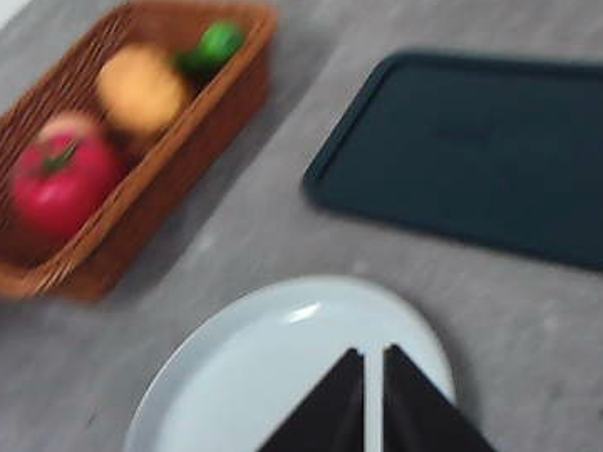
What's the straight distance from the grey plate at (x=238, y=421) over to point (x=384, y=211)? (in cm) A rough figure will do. 16 centimetres
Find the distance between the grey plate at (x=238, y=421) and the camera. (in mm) 432 millimetres
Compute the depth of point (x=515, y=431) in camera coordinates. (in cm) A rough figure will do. 37 centimetres
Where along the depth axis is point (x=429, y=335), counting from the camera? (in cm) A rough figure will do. 40 centimetres
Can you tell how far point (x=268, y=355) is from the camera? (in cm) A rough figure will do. 45 centimetres
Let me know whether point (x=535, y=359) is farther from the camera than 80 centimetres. no
